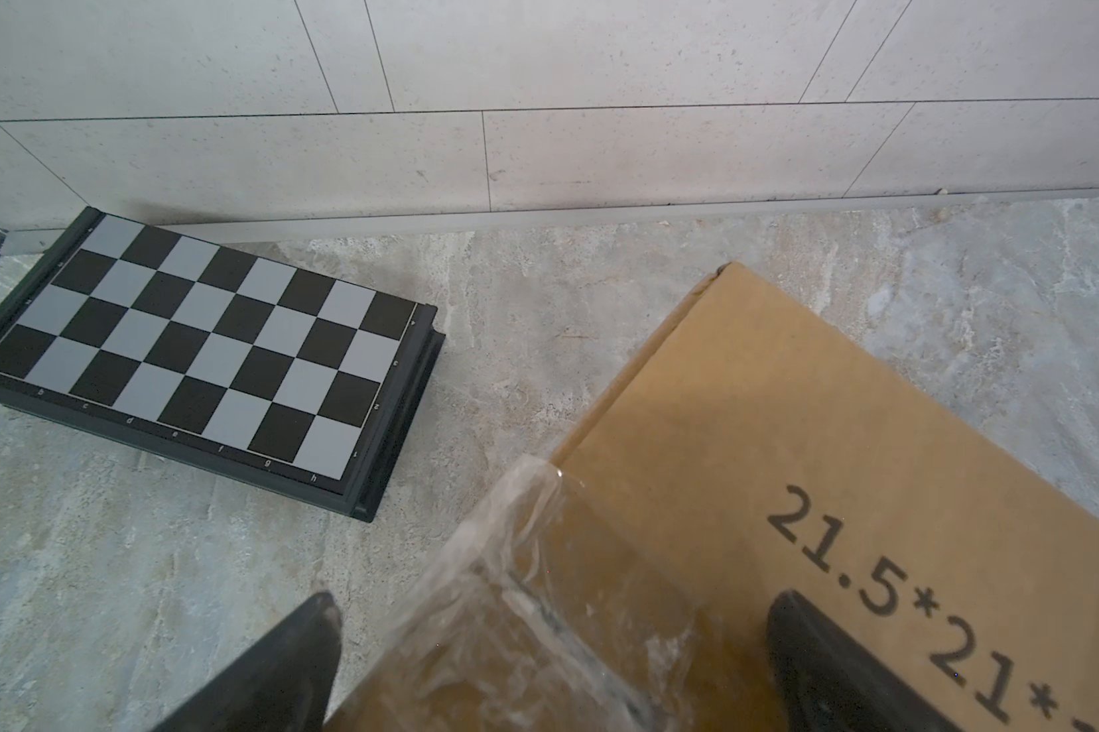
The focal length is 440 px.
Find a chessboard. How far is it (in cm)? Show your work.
Position in the image: (249, 365)
Edges: (161, 454), (226, 247)
Apparent size = sqrt((226 - 161)**2 + (454 - 247)**2) = 217 px
Physical size ~ 12.7 cm
Depth = focal length * physical size / apparent size = 440 * 12.7 / 217 = 25.8 cm
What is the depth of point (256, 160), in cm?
32.5
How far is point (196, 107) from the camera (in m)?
0.29
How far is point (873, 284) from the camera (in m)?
0.36
